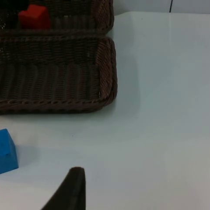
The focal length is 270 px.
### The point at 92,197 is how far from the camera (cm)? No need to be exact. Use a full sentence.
The distance from the camera to the point at 92,197 comes out to 40 cm.

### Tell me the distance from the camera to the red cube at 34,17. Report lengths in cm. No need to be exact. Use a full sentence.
From the viewpoint of this photo, the red cube at 34,17 is 61 cm away.

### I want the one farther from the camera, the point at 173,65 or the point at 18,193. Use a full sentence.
Of the point at 173,65 and the point at 18,193, the more remote from the camera is the point at 173,65.

